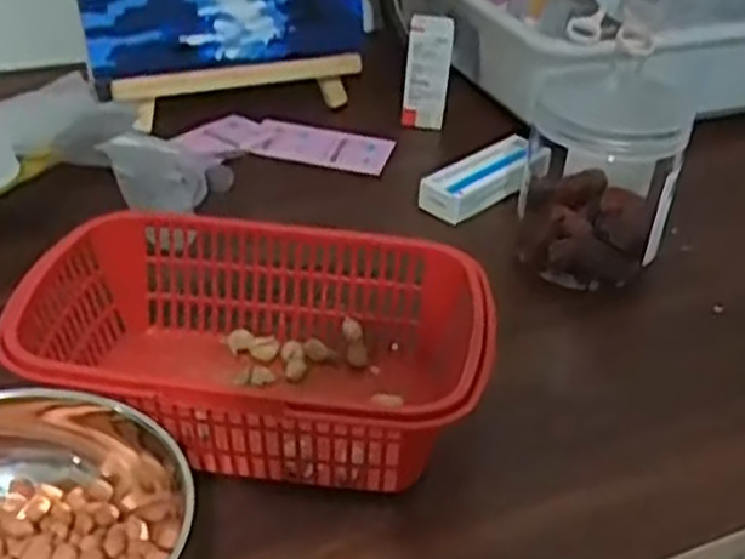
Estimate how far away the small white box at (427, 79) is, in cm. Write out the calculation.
Edge pixels: (432, 15), (422, 129)
Actual size ≈ 8.1 cm
Size in pixels = √((432 − 422)² + (129 − 15)²) = 114 px
Focal length ≈ 930 px
Distance from the camera = focal length × actual size / size in pixels = 930 × 8.1 / 114 = 66.1 cm
